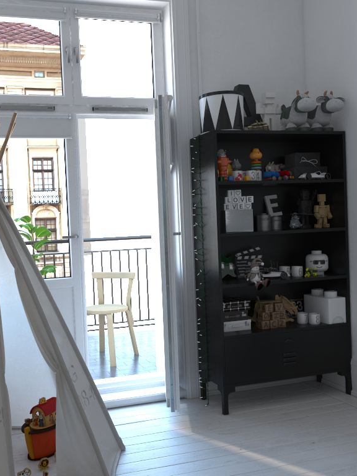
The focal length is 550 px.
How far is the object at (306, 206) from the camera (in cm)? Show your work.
Endpoints: (308, 189), (302, 228)
Actual size: about 25.6 cm
Size in the image = sqrt((308 - 302)^2 + (228 - 189)^2) = 39 px
Distance from the camera = focal length * actual size / size in the image = 550 * 25.6 / 39 = 361.0 cm
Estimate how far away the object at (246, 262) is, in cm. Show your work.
Endpoints: (245, 250), (245, 277)
Actual size: about 18.0 cm
Size in the image = 277 - 250 = 27 px
Distance from the camera = focal length * actual size / size in the image = 550 * 18.0 / 27 = 366.7 cm
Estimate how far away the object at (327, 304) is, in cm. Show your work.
Endpoints: (304, 306), (345, 306)
Actual size: about 27.1 cm
Size in the image = 345 - 304 = 41 px
Distance from the camera = focal length * actual size / size in the image = 550 * 27.1 / 41 = 363.5 cm
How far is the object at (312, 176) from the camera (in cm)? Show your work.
Endpoints: (299, 175), (330, 175)
Actual size: about 19.9 cm
Size in the image = 330 - 299 = 31 px
Distance from the camera = focal length * actual size / size in the image = 550 * 19.9 / 31 = 353.1 cm
